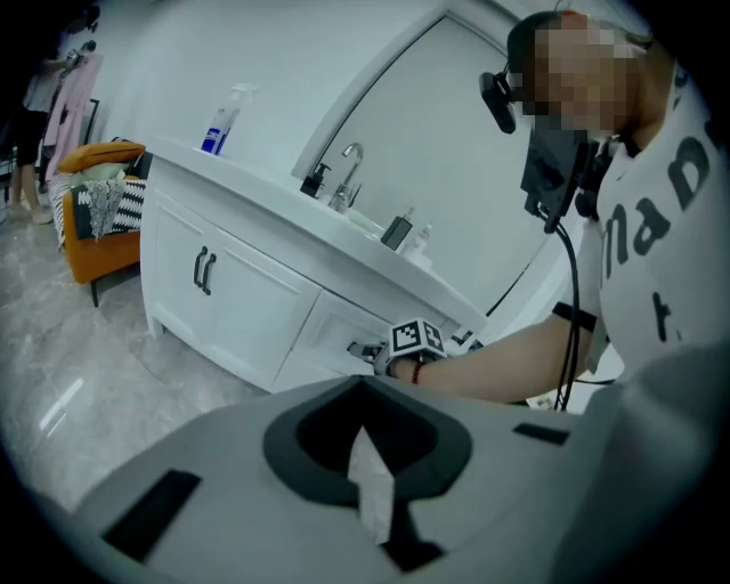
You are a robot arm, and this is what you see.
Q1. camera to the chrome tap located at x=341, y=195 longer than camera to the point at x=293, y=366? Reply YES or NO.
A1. YES

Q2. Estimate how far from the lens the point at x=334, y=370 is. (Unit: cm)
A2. I'd estimate 47.2 centimeters.

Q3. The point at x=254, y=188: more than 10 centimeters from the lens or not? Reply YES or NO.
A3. YES

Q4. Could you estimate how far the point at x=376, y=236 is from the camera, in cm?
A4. Roughly 70.1 centimeters from the viewpoint.

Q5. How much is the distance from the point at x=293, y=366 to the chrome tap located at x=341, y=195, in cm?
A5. Close to 63.6 centimeters.

